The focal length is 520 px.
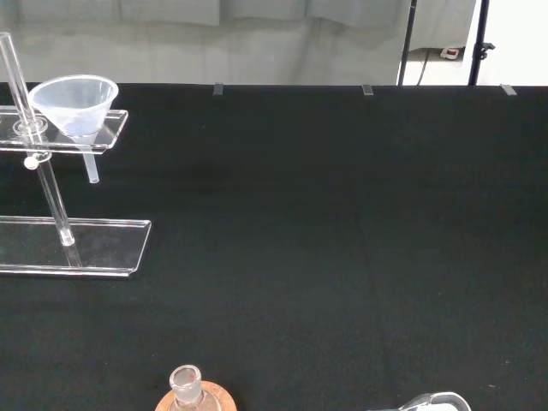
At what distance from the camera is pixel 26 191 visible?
0.78 meters

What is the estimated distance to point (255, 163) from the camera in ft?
2.79

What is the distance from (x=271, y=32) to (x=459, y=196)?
0.76 meters

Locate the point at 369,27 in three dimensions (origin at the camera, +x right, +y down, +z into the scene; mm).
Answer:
(241, -463, 1363)

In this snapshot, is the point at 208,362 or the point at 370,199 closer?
the point at 208,362

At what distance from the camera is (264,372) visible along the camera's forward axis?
0.56 m

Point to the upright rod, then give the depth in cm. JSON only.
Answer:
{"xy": [34, 145], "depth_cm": 55.2}

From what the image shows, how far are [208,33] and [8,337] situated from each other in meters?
0.97

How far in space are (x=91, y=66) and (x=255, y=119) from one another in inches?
26.07

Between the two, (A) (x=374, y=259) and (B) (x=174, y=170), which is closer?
(A) (x=374, y=259)

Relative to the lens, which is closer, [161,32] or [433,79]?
[161,32]

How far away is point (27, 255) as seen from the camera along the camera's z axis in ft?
2.23

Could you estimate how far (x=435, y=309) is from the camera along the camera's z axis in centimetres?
63.0

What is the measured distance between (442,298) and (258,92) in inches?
22.36

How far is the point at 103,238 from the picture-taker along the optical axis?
0.71m

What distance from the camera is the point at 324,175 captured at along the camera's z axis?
83.0 cm

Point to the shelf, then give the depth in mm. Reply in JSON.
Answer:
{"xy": [60, 141], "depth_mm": 556}

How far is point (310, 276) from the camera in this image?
2.183ft

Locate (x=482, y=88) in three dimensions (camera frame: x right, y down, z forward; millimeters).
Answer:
(415, -237, 1061)

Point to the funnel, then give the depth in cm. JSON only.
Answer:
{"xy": [74, 103], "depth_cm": 57.7}
